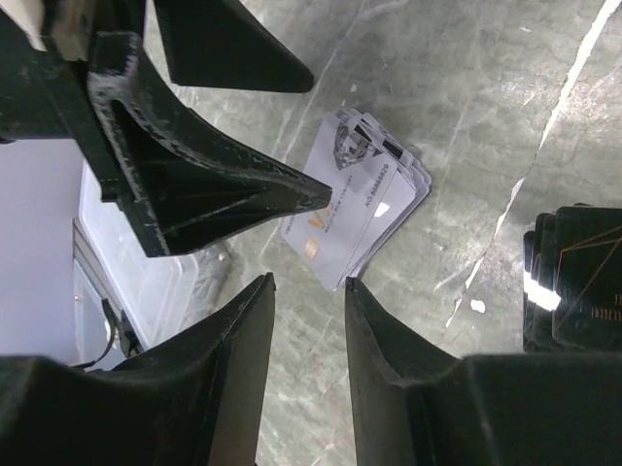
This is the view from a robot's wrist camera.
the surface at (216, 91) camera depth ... 13 inches.
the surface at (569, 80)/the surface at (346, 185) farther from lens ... The surface at (346, 185).
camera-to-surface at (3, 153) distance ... 21 inches.
